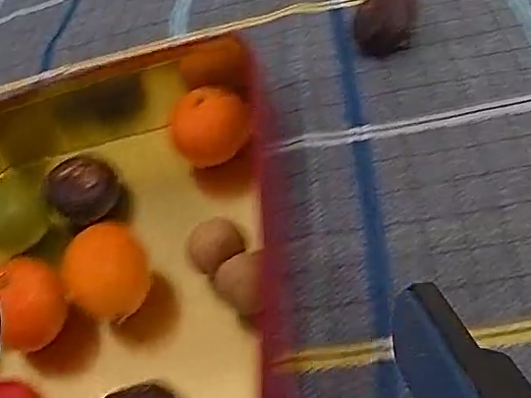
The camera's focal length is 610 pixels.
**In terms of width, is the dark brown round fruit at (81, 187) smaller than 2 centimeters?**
No

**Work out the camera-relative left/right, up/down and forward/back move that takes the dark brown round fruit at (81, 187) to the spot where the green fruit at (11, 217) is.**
Left: 3.4 centimeters / down: 1.5 centimeters / back: 0.6 centimeters

